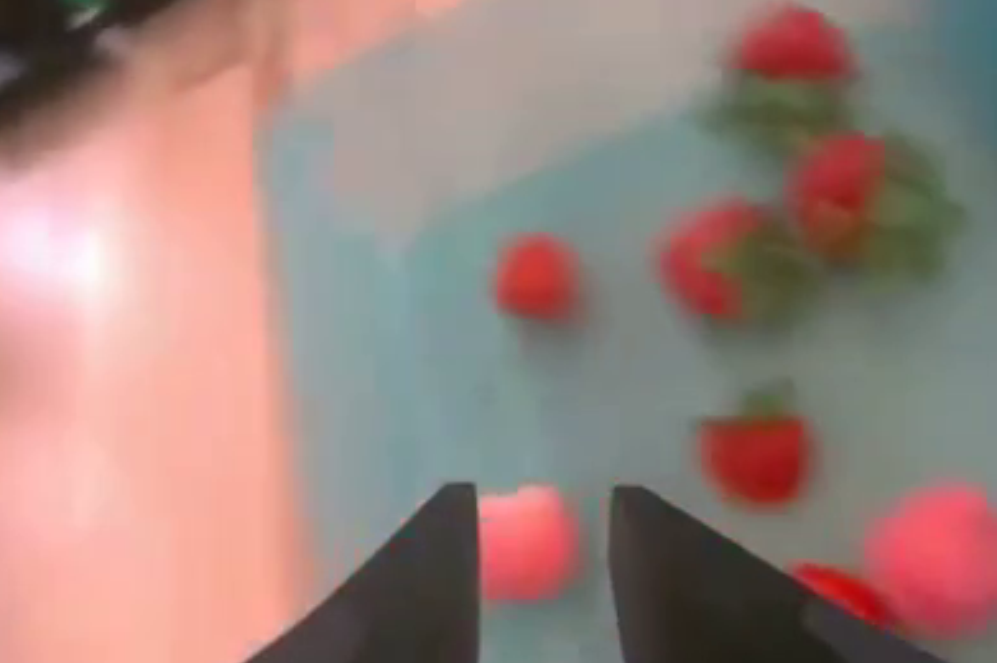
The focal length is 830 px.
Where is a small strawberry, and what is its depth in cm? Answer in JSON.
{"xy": [758, 442], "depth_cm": 20.9}
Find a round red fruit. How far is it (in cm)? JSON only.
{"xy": [794, 47], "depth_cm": 23.2}
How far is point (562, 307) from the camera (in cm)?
24.7
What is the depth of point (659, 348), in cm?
23.1
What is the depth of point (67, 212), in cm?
36.9
